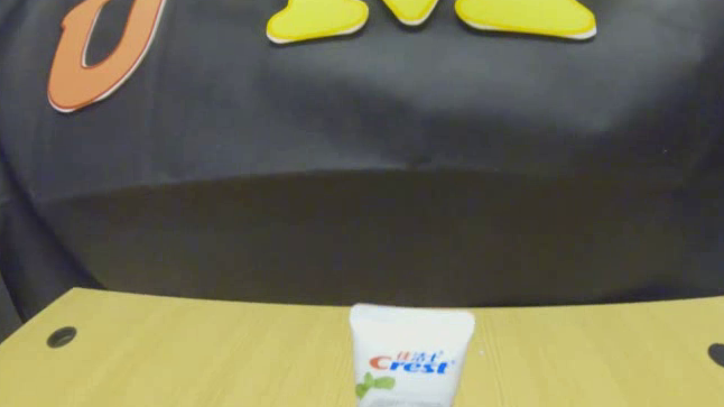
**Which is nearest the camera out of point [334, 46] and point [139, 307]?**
It's point [334, 46].

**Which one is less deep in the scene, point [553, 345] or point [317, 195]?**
Point [553, 345] sits closer.

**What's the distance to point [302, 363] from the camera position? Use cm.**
Its depth is about 30.9 centimetres.

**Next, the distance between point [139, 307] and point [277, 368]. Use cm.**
Approximately 28.5 centimetres.

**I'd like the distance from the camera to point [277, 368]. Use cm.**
Its depth is about 30.3 centimetres.

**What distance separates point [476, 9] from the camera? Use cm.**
Depth: 31.3 centimetres.

